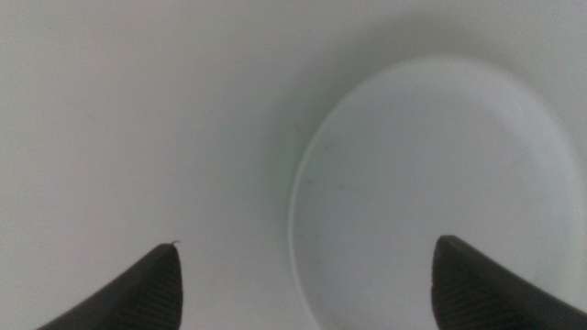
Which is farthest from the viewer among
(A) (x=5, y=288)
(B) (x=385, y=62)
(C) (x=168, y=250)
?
(B) (x=385, y=62)

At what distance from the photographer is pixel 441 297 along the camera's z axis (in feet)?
0.368

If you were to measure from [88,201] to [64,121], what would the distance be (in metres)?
0.043

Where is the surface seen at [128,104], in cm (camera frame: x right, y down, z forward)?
(-9.1, -3.4, 22.5)

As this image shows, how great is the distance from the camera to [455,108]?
265 mm

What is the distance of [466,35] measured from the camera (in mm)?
270

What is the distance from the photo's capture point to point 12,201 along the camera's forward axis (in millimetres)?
213

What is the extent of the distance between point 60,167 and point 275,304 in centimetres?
13.8

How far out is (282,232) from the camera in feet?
0.788

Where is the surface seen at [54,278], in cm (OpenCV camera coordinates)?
(-12.7, 5.8, 21.7)

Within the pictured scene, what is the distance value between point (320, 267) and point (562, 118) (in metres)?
0.197

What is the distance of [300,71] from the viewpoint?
246 mm

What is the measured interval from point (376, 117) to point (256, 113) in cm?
7.3

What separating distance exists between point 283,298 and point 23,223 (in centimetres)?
14.3

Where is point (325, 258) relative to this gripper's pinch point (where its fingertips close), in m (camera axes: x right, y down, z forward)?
(0.012, 0.025, 0.126)

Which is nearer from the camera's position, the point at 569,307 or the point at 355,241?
the point at 569,307

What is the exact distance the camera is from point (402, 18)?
26.0cm

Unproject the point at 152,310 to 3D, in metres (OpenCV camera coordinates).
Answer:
(-0.034, 0.033, 0.097)

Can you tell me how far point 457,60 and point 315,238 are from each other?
0.146 m

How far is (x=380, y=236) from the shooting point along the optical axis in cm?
25.3

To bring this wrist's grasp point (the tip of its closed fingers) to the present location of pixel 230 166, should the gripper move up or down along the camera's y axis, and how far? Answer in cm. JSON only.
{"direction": "up", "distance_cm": 2.9}

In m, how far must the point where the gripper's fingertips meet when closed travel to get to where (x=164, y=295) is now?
0.040

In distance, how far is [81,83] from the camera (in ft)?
0.721

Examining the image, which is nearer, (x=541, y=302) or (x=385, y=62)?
(x=541, y=302)

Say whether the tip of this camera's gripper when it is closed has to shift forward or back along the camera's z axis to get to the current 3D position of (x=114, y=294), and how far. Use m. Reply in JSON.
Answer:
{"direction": "back", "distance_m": 0.032}

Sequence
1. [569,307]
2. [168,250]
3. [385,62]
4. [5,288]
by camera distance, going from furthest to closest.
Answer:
[385,62]
[5,288]
[168,250]
[569,307]

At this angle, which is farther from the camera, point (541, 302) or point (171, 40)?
point (171, 40)
